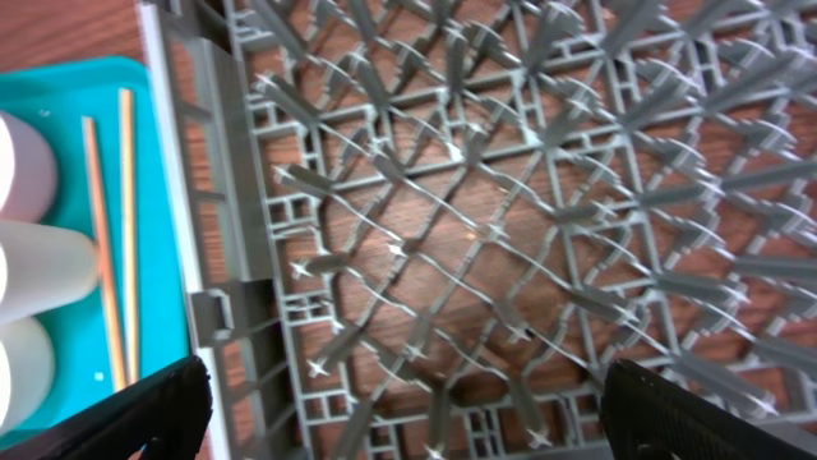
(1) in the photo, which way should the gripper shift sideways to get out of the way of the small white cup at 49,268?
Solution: right
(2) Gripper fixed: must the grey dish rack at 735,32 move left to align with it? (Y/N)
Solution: Y
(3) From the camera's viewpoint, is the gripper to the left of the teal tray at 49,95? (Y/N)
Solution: N
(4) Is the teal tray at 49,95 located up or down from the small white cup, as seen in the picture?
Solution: up
